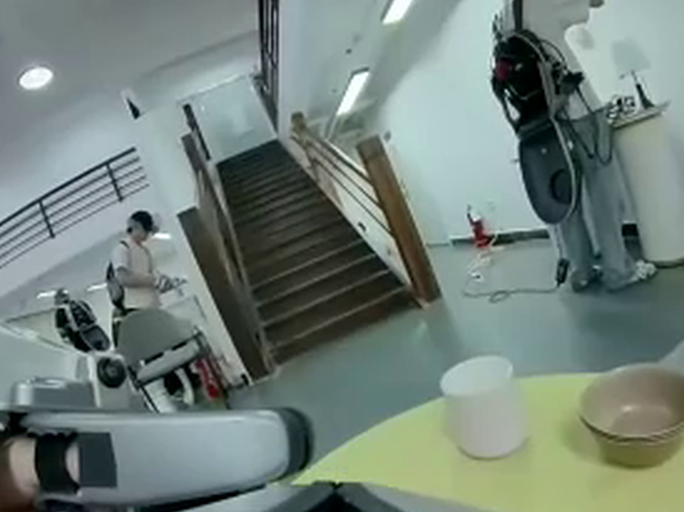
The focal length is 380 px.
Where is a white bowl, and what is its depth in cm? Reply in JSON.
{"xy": [483, 406], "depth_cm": 36.7}
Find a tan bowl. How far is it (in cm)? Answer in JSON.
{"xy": [640, 411], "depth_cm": 32.2}
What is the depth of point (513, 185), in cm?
304.3
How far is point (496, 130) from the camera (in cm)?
293.3
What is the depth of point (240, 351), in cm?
248.7
